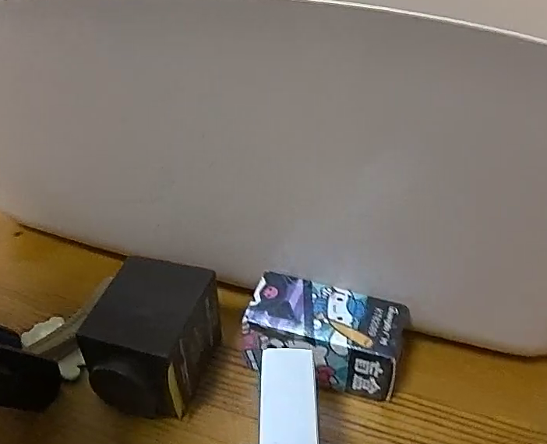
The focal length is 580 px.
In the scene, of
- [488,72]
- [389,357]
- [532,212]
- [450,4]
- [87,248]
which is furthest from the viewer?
[450,4]

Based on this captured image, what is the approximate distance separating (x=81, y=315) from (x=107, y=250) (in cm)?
4.9

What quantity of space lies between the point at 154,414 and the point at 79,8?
131mm

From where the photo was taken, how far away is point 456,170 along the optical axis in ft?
0.50

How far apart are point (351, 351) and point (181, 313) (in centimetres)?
5.5

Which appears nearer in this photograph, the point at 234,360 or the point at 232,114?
the point at 232,114

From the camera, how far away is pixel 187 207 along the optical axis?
7.90 inches

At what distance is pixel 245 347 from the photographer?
193 millimetres

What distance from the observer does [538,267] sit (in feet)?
0.54

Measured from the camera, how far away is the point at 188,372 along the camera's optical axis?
18.3 centimetres

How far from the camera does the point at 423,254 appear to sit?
176mm

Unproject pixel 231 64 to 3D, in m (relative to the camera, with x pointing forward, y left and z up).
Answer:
(0.157, 0.012, 0.044)

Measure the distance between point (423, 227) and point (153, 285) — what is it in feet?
0.29

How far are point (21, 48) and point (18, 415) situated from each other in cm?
12.8

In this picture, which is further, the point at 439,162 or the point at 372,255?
the point at 372,255

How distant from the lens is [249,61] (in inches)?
6.08

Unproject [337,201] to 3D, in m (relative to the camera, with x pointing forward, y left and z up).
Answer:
(0.175, -0.019, 0.006)

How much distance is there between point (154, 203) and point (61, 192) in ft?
0.16

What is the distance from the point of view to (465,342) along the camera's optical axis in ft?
0.65

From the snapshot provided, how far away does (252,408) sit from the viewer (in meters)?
0.19

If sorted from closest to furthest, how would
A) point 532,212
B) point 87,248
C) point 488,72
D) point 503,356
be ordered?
point 488,72 < point 532,212 < point 503,356 < point 87,248

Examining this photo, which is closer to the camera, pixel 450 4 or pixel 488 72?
pixel 488 72

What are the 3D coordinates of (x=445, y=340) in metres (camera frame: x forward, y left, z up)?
(0.210, -0.065, -0.044)
